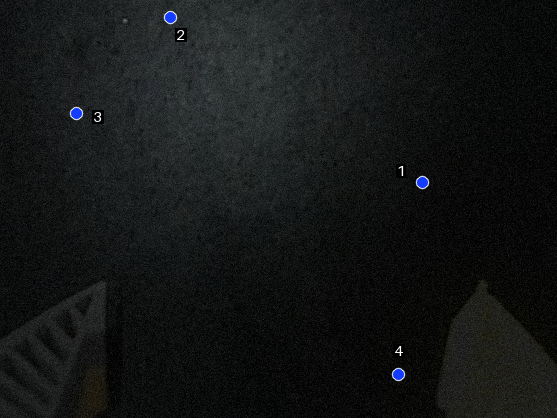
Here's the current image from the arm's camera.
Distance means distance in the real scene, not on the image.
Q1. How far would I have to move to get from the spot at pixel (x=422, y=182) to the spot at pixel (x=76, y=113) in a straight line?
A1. 66 millimeters

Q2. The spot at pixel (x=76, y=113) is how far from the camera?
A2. 150 millimeters

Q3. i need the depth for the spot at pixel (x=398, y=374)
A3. 142 millimeters

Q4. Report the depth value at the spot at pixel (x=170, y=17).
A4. 147 millimeters

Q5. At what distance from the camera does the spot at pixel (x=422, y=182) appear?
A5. 141 millimeters

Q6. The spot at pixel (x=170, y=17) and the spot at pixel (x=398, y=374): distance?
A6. 77 millimeters

